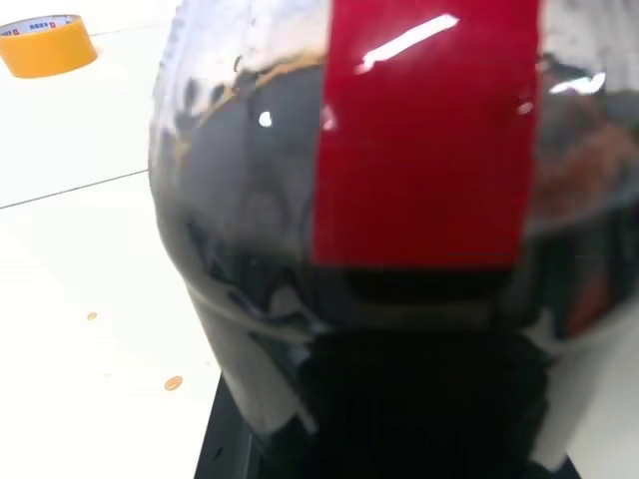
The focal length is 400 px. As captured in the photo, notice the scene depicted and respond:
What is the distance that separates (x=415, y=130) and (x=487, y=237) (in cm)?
3.4

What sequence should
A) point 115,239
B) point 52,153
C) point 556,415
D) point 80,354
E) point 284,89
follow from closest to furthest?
1. point 556,415
2. point 284,89
3. point 80,354
4. point 115,239
5. point 52,153

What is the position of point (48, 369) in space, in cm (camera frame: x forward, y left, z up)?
(14.8, 10.3, -4.8)

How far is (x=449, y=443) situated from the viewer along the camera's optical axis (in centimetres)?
7.9

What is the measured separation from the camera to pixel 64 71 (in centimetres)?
41.1

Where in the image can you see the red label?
(424, 131)

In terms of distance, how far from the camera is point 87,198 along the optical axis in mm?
233

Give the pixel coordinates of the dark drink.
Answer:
(251, 200)

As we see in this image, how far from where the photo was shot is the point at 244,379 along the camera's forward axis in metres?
0.094

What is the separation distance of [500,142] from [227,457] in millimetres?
104

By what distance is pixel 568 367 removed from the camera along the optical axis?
0.099 meters

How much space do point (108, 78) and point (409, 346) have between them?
0.428 meters

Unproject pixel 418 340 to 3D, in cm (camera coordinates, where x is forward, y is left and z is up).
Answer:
(8.7, -2.2, -2.2)

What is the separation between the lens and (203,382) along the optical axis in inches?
5.53

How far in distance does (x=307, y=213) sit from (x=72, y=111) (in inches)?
13.00

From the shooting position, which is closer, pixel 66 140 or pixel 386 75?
pixel 386 75

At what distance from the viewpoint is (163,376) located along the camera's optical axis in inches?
5.63

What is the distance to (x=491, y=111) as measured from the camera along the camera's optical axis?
0.113 metres

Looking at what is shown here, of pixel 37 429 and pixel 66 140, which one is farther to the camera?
pixel 66 140
